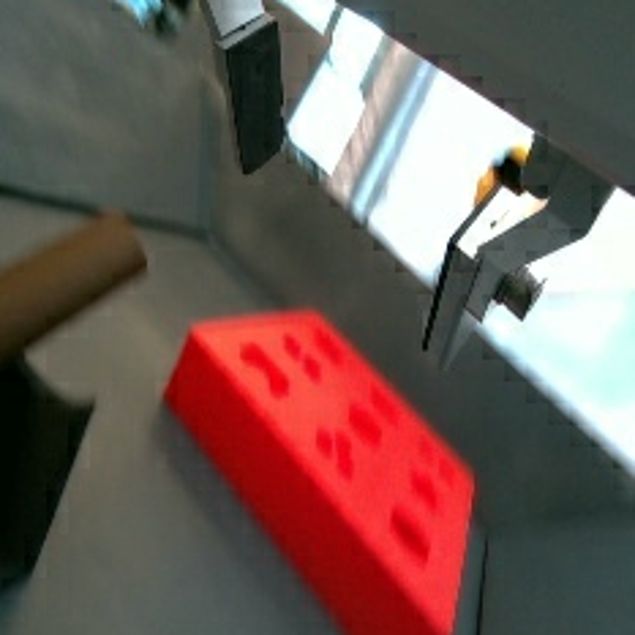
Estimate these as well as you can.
**depth of the point at (x=470, y=399)
Measure in m.**
around 0.522 m

**depth of the point at (x=437, y=137)
Measure in m.**
around 0.644 m

**depth of the point at (x=497, y=543)
Measure in m.**
around 0.480 m

**depth of the point at (x=235, y=399)
Measure in m.**
around 0.302 m

**depth of the point at (x=254, y=12)
Measure in m.**
around 0.141 m

**depth of the point at (x=530, y=347)
Measure in m.**
around 0.545 m

**Please tell me the depth of the point at (x=363, y=262) as seen from the camera. Measure in m.**
around 0.580 m

**Measure how far the point at (x=254, y=12) and the point at (x=235, y=399) are from each other. Measure in m.**
around 0.204 m

